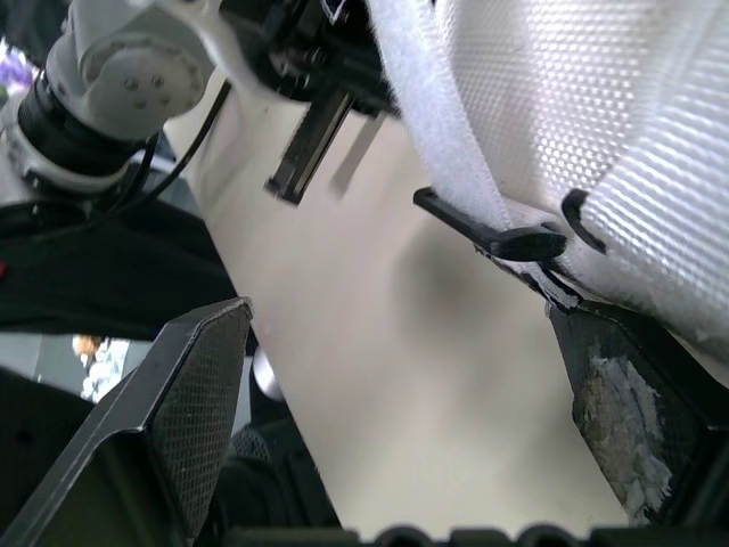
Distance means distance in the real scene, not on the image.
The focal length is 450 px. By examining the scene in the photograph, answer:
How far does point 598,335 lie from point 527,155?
3.3 centimetres

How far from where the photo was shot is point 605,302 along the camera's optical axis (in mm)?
80

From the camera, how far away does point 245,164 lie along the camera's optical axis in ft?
0.836

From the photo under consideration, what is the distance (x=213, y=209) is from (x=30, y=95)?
0.341 feet

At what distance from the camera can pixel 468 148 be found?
0.073 metres

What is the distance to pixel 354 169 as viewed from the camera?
0.187m

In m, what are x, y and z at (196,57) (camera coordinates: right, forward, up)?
(-0.076, 0.197, 0.098)

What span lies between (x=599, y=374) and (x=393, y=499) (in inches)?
3.50

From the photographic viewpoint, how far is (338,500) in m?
0.155

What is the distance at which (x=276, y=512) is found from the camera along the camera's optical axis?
0.868 ft

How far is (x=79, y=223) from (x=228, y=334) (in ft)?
0.783

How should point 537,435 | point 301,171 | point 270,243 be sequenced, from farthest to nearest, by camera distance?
point 270,243
point 301,171
point 537,435

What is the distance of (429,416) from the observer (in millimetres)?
137

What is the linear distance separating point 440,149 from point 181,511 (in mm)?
71

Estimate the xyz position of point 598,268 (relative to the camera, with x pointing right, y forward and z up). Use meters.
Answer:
(0.039, 0.075, 0.001)

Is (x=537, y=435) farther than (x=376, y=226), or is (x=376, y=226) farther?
(x=376, y=226)

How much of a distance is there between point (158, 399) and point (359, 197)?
0.132 metres

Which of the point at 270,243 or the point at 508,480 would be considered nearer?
the point at 508,480

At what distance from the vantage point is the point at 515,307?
12.4 centimetres

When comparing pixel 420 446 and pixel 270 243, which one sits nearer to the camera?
pixel 420 446

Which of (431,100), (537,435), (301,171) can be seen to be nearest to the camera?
(431,100)

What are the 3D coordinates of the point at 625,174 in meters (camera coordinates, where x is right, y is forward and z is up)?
(0.036, 0.062, 0.014)

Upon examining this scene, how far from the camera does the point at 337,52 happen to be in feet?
0.449
